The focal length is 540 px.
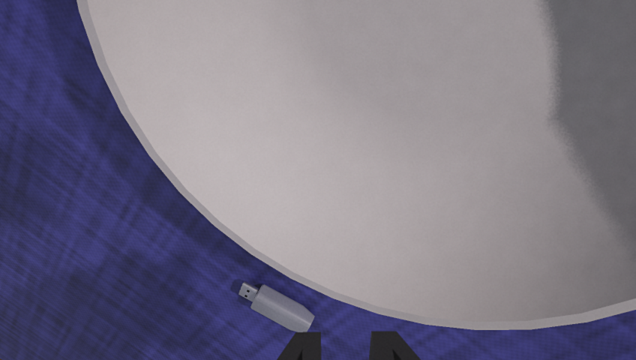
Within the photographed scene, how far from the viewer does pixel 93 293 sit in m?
0.27

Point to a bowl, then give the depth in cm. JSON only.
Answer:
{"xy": [399, 145], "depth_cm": 15.1}

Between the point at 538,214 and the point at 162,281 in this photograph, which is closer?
the point at 538,214

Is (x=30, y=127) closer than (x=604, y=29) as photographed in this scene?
No

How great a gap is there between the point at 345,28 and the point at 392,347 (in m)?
0.08

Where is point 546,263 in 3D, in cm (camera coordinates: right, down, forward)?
(5.6, 2.0, 13.2)

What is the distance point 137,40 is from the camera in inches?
5.22

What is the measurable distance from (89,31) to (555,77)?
0.355ft

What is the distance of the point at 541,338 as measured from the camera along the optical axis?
0.591 feet

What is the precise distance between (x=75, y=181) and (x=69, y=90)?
4.6 centimetres

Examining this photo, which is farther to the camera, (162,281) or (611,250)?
(162,281)

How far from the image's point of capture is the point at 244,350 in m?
0.25

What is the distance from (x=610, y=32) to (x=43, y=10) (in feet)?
0.53

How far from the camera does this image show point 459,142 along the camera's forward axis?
0.472 ft

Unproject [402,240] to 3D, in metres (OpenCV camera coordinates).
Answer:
(0.024, 0.017, 0.151)

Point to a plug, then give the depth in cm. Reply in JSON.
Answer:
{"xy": [277, 307], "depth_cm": 21.0}

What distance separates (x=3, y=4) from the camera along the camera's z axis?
0.18 m

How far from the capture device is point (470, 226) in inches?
5.70

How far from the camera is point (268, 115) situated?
0.498 ft
